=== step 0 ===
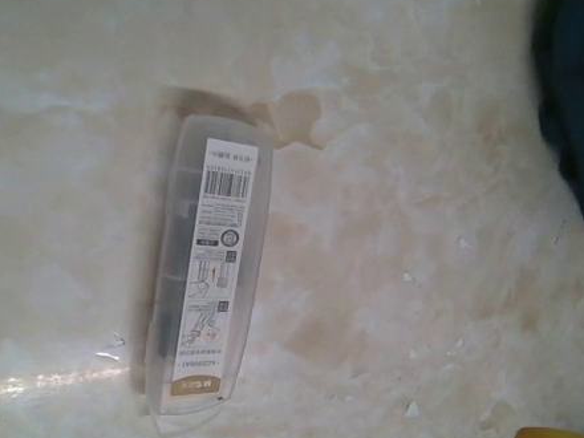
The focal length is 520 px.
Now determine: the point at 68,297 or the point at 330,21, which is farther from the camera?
point at 330,21
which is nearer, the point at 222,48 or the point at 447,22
point at 222,48
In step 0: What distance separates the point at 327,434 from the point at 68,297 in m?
0.180
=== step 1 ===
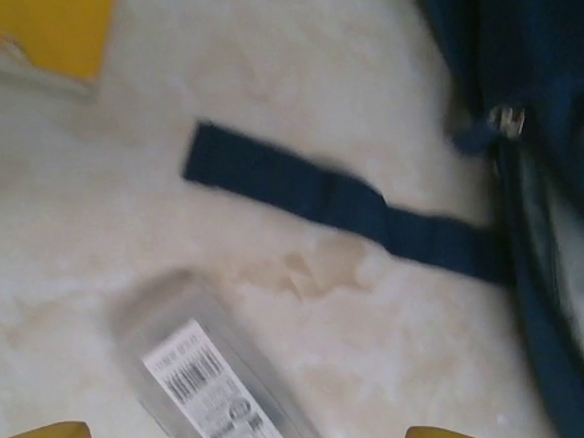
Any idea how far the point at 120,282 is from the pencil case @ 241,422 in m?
0.070
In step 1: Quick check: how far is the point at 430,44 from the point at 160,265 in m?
0.162
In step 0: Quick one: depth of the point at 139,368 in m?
0.224
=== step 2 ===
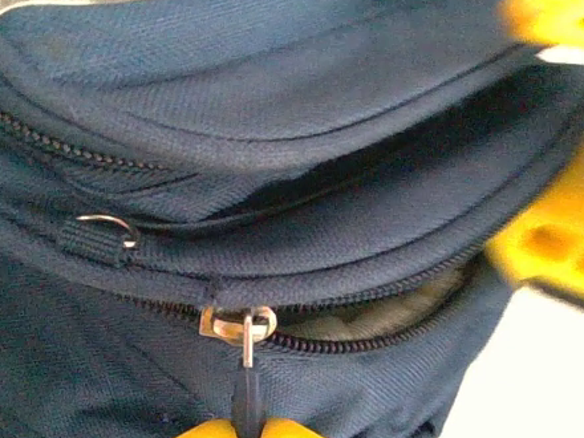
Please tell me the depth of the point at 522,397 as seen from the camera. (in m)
0.337
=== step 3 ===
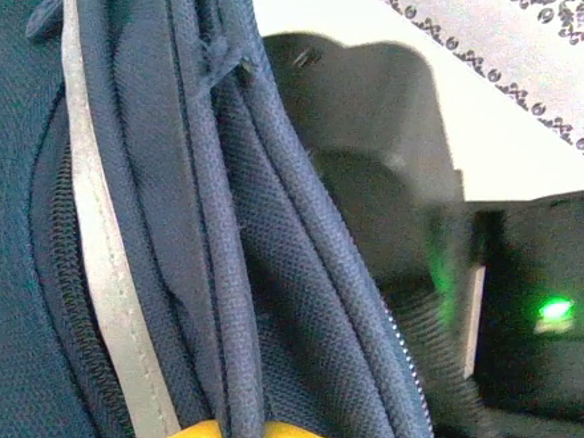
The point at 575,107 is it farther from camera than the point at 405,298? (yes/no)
yes
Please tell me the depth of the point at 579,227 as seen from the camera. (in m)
0.147
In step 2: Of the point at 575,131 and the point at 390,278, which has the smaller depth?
point at 390,278
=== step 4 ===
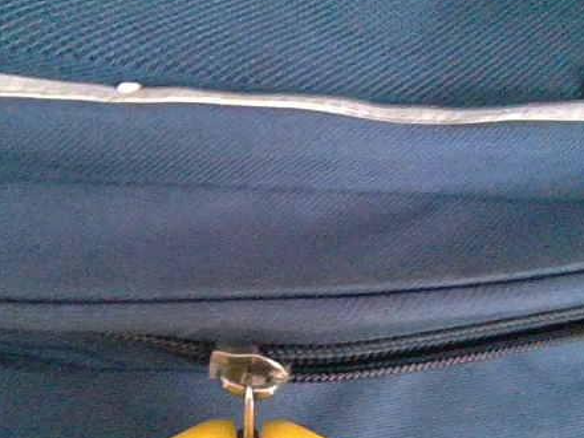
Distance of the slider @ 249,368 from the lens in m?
0.086
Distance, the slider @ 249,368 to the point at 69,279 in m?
0.035
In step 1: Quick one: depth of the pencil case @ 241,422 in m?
0.191
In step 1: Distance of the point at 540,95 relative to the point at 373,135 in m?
0.068
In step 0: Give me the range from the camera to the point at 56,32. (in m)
0.184
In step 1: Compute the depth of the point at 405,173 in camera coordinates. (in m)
0.248
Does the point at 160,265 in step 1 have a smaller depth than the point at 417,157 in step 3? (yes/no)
no
